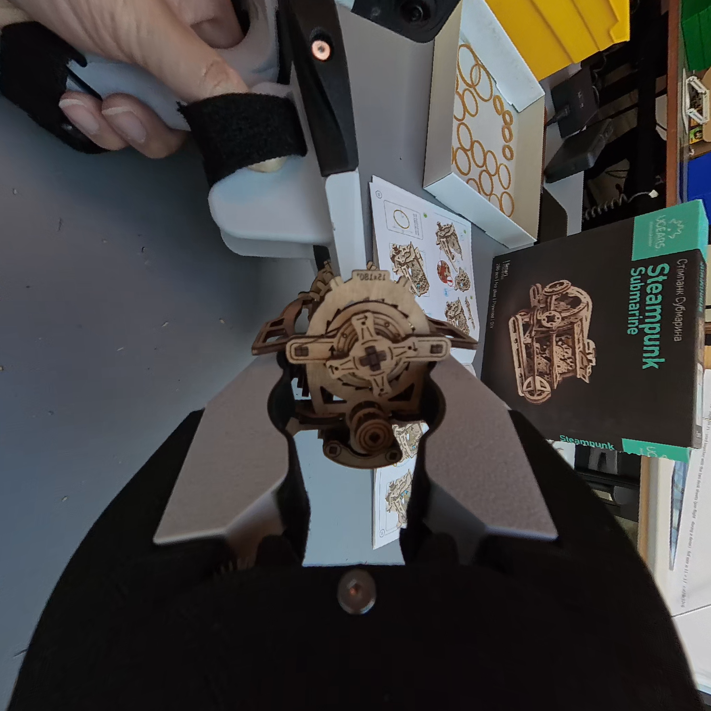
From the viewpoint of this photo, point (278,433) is three inches away.
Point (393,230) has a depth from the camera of eleven inches.
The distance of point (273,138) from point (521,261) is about twelve inches.
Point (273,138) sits five inches from the camera.
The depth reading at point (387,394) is four inches.
